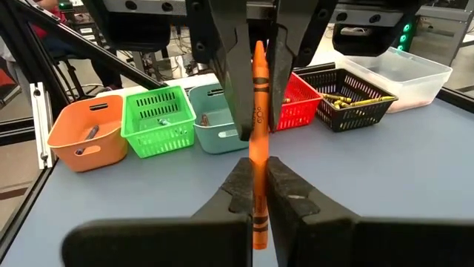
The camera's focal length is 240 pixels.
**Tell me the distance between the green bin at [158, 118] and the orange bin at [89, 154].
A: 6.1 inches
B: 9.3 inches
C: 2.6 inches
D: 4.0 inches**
A

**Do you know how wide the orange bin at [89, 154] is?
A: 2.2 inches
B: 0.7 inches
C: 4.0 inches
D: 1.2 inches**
C

